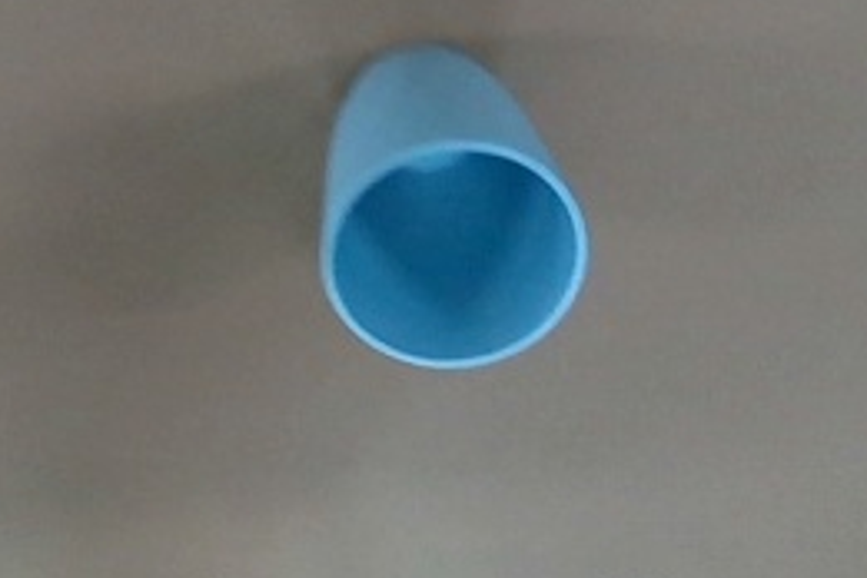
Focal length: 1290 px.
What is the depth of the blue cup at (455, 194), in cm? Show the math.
Real span ≈ 10.9 cm
Edges: (455, 51), (455, 367)
Span in the image = 367 − 51 = 316 px
Distance from the camera = focal length × real span ÷ span in the image = 1290 × 10.9 ÷ 316 = 44.5 cm
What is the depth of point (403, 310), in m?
0.42
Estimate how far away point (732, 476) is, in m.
0.55
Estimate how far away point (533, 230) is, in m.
0.42
